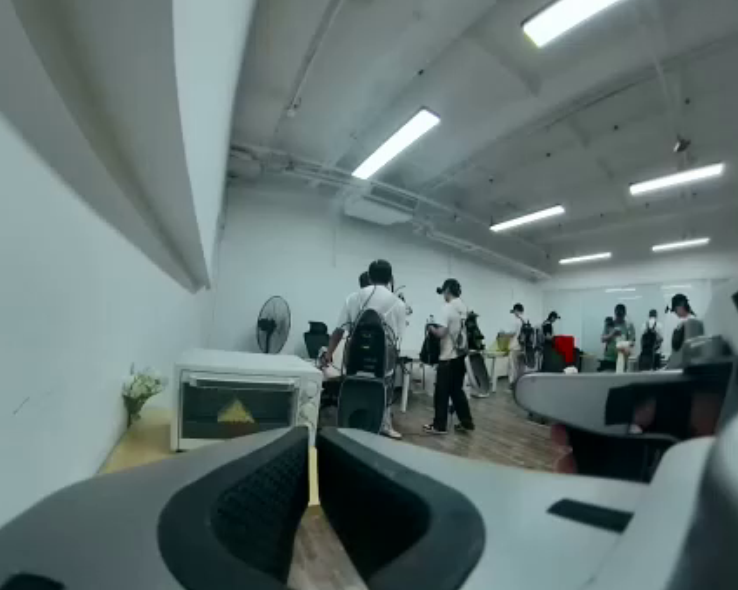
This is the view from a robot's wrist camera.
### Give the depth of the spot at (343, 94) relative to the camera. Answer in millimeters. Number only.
2157

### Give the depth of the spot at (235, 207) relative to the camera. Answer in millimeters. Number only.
3334

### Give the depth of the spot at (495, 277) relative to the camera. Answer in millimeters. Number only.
5868

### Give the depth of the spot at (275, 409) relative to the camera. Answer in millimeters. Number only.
716

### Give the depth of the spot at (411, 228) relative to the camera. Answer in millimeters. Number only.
4813

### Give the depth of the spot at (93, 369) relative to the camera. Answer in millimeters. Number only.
363

